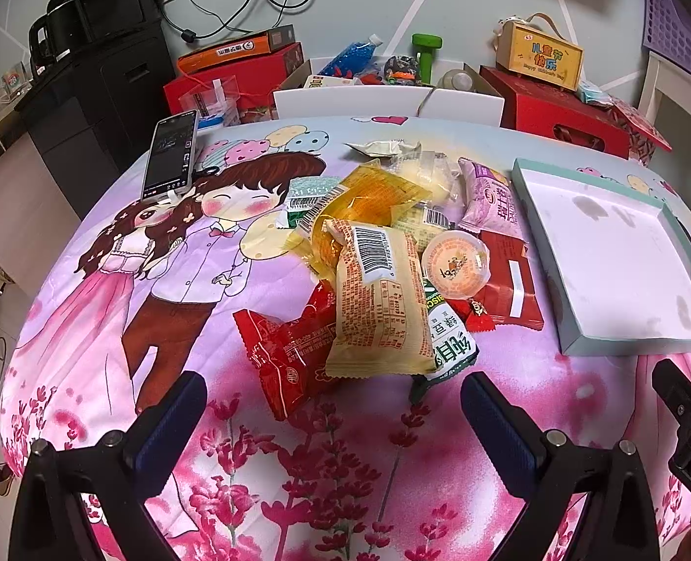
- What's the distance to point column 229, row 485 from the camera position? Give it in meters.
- 0.144 meters
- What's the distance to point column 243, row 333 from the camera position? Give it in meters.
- 0.172 meters
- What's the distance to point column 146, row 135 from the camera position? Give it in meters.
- 0.535 meters
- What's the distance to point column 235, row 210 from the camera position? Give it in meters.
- 0.294 meters
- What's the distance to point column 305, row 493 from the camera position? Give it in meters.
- 0.142 meters
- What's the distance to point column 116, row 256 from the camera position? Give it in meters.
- 0.274 meters
